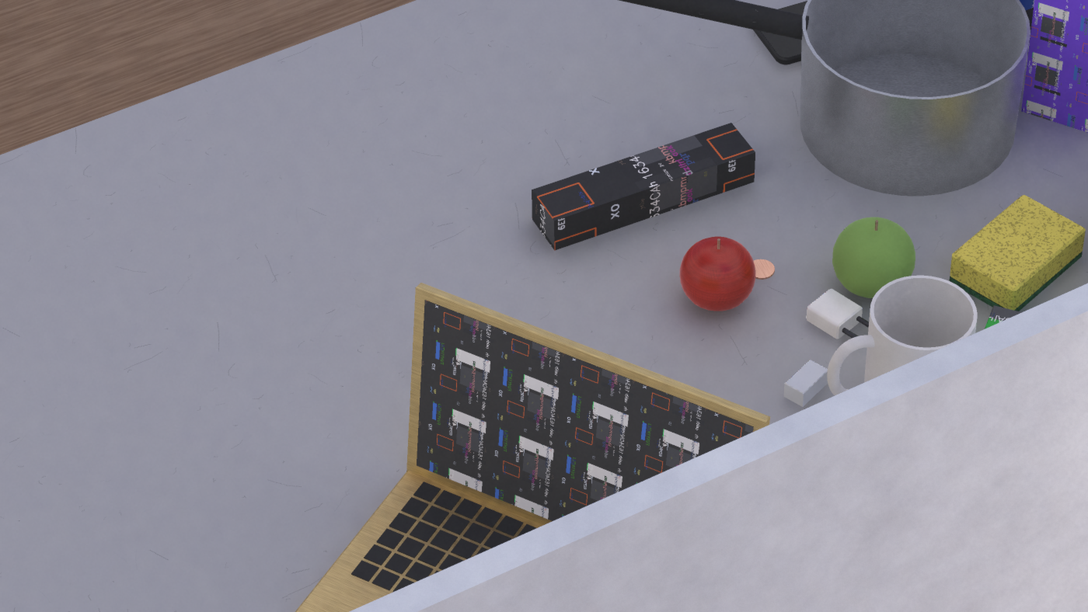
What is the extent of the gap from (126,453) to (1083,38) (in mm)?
912

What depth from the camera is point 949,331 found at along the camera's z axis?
263.5 centimetres

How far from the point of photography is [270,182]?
2855 mm

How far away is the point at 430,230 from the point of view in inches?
110.55

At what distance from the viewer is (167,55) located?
418.2cm

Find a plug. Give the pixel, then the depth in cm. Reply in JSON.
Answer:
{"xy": [835, 314], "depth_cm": 270.1}

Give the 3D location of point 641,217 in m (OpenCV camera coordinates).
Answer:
(0.085, -0.077, 2.810)

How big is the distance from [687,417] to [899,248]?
14.73 inches

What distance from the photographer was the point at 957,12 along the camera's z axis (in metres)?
2.92

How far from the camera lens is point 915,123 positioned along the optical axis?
2.77 metres

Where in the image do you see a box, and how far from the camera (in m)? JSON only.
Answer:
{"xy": [643, 186], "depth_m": 2.791}

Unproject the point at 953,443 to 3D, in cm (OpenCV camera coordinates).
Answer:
(25.8, 8.7, 201.7)

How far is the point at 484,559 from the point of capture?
1.86 meters

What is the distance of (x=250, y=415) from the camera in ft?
8.69

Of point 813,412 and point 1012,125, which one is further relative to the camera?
point 1012,125

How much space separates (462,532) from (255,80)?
60.3cm

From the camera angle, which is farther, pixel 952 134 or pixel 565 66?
pixel 565 66

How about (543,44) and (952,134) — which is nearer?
(952,134)

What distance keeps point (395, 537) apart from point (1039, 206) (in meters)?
0.65
